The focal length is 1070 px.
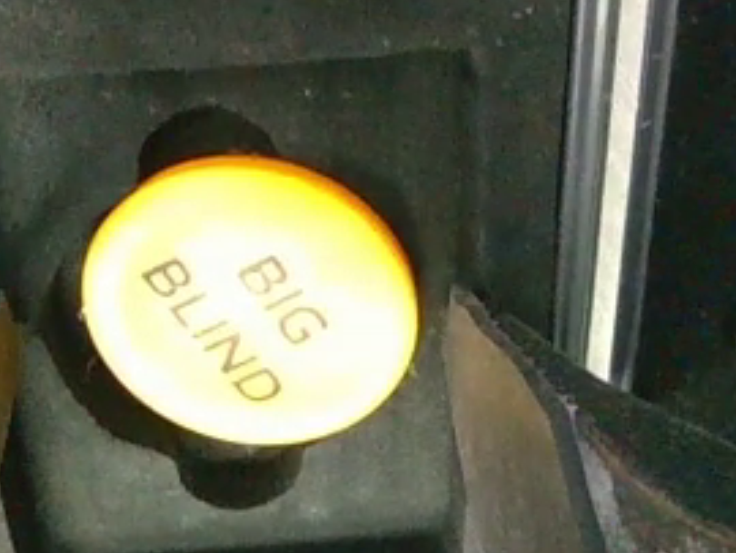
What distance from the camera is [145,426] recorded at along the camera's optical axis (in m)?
0.17

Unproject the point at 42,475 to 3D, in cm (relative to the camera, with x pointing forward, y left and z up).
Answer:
(16.6, 5.1, -3.1)

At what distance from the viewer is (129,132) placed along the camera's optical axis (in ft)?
0.46

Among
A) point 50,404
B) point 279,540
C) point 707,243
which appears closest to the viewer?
point 707,243

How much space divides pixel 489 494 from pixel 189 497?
65mm

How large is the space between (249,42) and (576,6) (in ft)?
0.13

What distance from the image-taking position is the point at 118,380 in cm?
16.4

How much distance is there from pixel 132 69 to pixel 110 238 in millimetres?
29

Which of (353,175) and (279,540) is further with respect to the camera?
(279,540)

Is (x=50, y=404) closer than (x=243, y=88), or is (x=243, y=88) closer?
(x=243, y=88)

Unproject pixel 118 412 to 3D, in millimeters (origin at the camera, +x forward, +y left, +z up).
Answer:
(166, 39, -21)

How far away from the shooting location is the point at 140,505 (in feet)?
0.57

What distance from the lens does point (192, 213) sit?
0.14 meters

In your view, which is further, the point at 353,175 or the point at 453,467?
the point at 453,467

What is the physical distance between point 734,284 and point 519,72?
0.04 meters

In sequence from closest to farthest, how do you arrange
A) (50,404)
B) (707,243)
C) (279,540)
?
(707,243) < (50,404) < (279,540)

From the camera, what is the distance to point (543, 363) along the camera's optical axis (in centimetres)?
11.6

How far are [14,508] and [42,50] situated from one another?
75 millimetres

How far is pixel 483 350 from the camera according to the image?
12.7cm

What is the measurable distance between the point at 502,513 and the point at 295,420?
47 millimetres

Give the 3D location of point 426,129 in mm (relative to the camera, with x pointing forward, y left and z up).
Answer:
(144, -8, 20)

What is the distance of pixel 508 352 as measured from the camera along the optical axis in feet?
0.39

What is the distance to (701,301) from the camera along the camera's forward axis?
140mm
